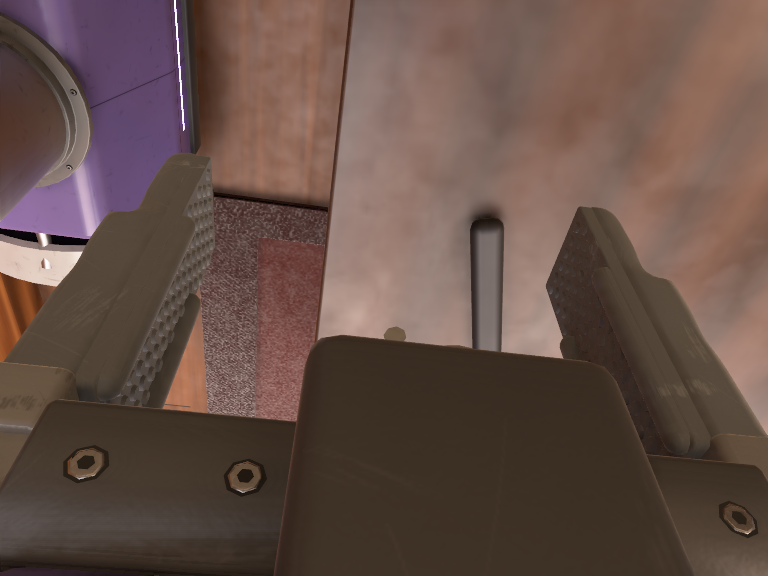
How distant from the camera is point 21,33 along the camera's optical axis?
0.561m

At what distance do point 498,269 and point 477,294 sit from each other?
0.052 feet

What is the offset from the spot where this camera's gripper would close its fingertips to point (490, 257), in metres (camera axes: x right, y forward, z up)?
(0.042, 0.084, -0.004)

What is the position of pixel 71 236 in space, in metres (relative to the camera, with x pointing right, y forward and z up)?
(-0.390, 0.723, 0.064)

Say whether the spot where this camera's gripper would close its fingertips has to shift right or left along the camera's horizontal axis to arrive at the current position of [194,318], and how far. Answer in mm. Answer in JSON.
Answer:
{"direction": "left", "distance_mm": 46}

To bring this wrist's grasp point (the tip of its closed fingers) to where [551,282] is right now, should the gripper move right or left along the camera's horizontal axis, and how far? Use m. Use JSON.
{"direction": "right", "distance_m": 0.046}

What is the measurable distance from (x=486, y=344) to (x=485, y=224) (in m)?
0.066

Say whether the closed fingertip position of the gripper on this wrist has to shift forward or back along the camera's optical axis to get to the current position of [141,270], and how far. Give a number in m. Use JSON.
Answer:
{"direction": "back", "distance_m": 0.050}

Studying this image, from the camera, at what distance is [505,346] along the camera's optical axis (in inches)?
11.29

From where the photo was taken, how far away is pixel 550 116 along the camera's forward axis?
212 millimetres

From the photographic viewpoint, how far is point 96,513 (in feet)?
0.201

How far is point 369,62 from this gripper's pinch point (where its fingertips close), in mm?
75

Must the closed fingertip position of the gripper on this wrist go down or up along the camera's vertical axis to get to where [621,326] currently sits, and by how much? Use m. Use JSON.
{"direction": "down", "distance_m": 0.025}

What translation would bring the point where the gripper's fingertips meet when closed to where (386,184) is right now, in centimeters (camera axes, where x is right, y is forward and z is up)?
(-0.1, 7.3, 2.4)

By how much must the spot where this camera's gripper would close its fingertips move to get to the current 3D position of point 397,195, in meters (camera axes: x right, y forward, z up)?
(0.003, 0.076, 0.020)

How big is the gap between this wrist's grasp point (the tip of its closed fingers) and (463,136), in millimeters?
77

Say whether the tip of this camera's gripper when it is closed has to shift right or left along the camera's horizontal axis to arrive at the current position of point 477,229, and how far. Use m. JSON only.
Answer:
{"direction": "right", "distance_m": 0.036}

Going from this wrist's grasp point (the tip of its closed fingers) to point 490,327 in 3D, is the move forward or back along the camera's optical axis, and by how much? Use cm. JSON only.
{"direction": "forward", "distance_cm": 10.9}

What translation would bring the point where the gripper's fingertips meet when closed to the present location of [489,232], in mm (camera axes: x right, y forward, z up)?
(40, 76, 6)
